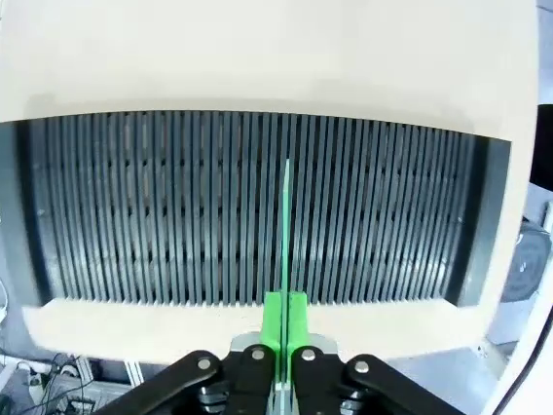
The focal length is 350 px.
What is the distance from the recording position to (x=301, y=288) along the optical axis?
0.323 m

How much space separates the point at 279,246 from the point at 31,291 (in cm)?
24.4

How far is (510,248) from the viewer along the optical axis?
36.7 centimetres

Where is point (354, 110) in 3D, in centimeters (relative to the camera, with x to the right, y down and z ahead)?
(7.1, -8.9, 30.5)

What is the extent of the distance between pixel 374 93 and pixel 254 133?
120 millimetres

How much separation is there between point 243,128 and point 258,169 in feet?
0.120

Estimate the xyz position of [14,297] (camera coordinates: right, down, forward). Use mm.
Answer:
(-1203, 401, 1233)

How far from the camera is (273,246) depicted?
311 millimetres

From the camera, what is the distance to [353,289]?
0.329 metres

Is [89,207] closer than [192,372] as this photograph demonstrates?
No

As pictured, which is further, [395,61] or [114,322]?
[114,322]

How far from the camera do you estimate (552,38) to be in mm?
1150

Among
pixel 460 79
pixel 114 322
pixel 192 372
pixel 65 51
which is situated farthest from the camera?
pixel 114 322

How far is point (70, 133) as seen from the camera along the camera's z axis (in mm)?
259

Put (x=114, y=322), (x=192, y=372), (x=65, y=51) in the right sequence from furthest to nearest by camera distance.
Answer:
(x=114, y=322)
(x=65, y=51)
(x=192, y=372)

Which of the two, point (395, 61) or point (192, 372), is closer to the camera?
point (192, 372)

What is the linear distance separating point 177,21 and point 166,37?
0.017 m

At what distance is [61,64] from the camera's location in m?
0.261

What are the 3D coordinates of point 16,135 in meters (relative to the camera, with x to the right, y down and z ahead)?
(-0.222, -0.063, 0.234)

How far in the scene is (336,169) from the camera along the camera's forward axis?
0.294 meters

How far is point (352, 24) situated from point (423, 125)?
0.118 meters

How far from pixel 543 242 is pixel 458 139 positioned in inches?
40.61

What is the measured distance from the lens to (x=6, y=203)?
245 mm
